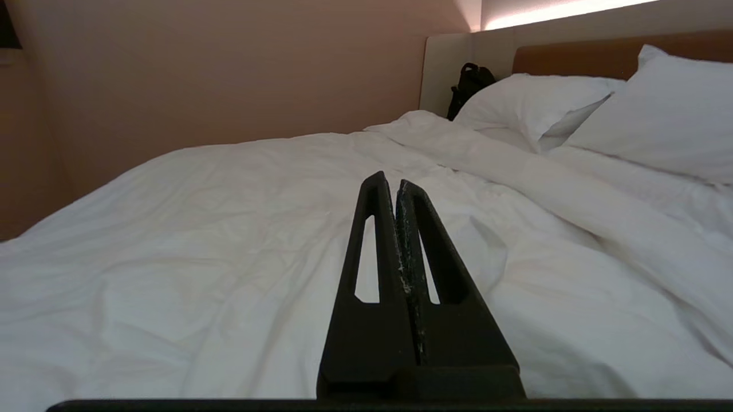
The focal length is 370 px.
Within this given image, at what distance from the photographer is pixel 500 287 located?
1.692 ft

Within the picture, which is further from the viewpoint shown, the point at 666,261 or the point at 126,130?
the point at 126,130

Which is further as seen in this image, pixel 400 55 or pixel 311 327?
pixel 400 55

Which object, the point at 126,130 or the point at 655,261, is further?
the point at 126,130

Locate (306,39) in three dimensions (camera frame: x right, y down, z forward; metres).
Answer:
(-0.237, -0.639, 1.402)

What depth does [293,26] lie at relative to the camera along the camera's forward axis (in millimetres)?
1376

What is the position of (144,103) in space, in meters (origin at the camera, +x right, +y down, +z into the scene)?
(-0.906, -0.417, 1.484)

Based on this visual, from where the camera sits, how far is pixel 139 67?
4.636ft

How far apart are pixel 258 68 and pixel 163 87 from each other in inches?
15.31

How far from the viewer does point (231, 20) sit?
4.432 ft

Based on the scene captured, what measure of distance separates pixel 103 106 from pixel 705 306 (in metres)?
1.89

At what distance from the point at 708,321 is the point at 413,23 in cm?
128.5

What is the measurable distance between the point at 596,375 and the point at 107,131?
183.2 centimetres

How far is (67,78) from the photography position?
1418 millimetres

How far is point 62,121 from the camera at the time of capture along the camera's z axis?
150.0cm

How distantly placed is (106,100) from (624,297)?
1792 millimetres

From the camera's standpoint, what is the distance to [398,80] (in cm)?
150.7

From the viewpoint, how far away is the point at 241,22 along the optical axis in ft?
4.45

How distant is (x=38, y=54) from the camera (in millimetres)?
1370

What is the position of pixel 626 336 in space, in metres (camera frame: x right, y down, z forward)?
(0.314, 0.158, 0.444)

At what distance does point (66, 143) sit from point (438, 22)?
5.319ft
